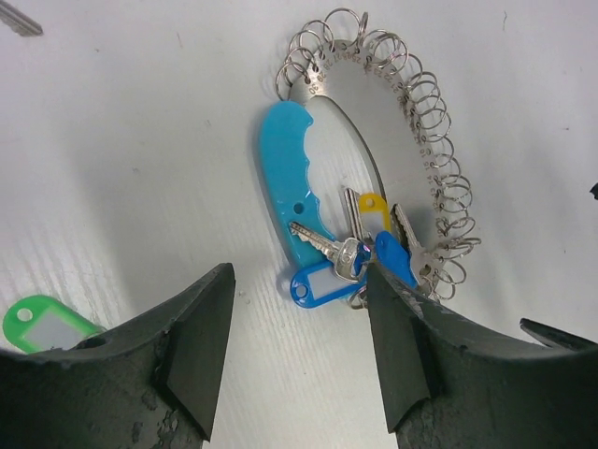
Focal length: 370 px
what sideways move puts the gripper in line with the yellow tag near (372, 206)?
[A] 45 millimeters to the right
[B] 45 millimeters to the left
=> A
The silver key near (341, 253) sideways from the fingers: how far?
[A] 24 millimeters to the right
[B] 24 millimeters to the left
=> A
How far forward until the jaws are level with the silver key near (341, 253)?
[A] 124 millimeters
[B] 39 millimeters
[C] 70 millimeters
[D] 22 millimeters
=> B
how much further does the gripper need to advance to be level with the yellow tag near (372, 206)
[A] 46 millimeters
[B] 29 millimeters
[C] 19 millimeters
[D] 73 millimeters
=> D
